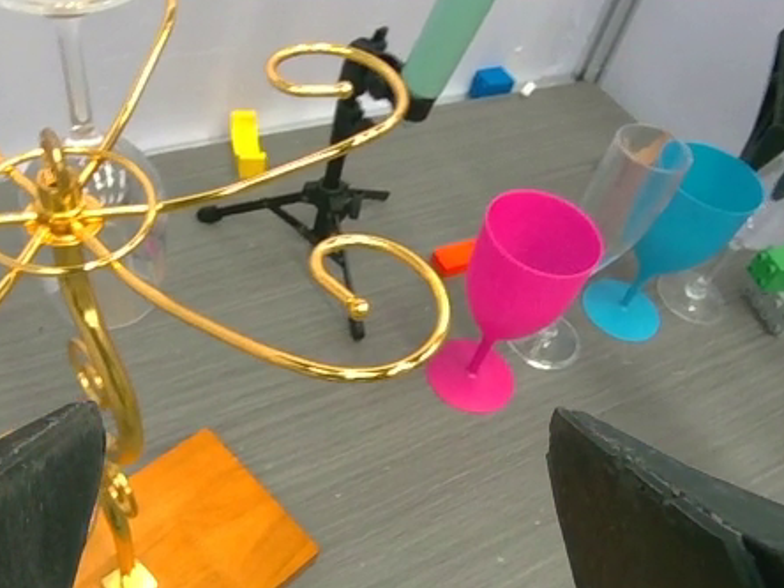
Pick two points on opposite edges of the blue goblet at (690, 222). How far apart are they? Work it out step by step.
True span ≈ 18.2 cm
Edge pixels: (612, 335), (737, 157)
Span in the image = √((737 - 612)² + (335 - 157)²) = 218 px
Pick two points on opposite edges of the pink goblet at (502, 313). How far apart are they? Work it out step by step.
True span ≈ 18.4 cm
Edge pixels: (457, 406), (561, 197)
Span in the image = √((561 - 457)² + (406 - 197)²) = 233 px
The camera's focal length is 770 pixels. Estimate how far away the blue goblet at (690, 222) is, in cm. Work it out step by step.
Distance from the camera = focal length · true span / span in the image = 770 · 18.2 / 218 = 64.3 cm
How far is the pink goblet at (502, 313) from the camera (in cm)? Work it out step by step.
Distance from the camera = focal length · true span / span in the image = 770 · 18.4 / 233 = 60.8 cm
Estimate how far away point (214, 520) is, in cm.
49.6
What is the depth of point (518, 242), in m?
0.554
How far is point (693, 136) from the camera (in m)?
0.914
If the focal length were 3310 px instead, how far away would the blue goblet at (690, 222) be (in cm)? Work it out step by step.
Distance from the camera = focal length · true span / span in the image = 3310 · 18.2 / 218 = 276.3 cm
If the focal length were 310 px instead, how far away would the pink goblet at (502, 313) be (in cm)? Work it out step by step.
Distance from the camera = focal length · true span / span in the image = 310 · 18.4 / 233 = 24.5 cm
